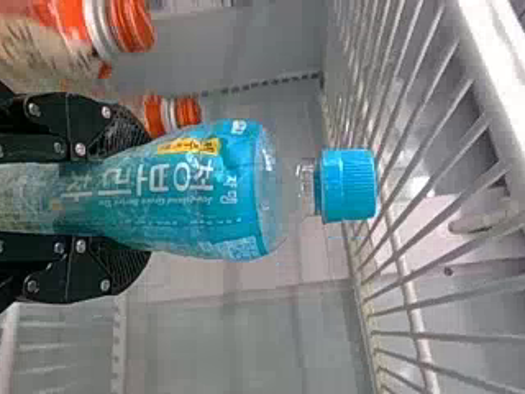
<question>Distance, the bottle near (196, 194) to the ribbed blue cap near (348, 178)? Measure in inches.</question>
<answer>2.3</answer>
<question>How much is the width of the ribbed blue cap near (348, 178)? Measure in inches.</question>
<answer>0.8</answer>
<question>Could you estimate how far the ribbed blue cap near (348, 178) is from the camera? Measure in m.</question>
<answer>0.138</answer>
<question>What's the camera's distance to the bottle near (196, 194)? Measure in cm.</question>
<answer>12.5</answer>
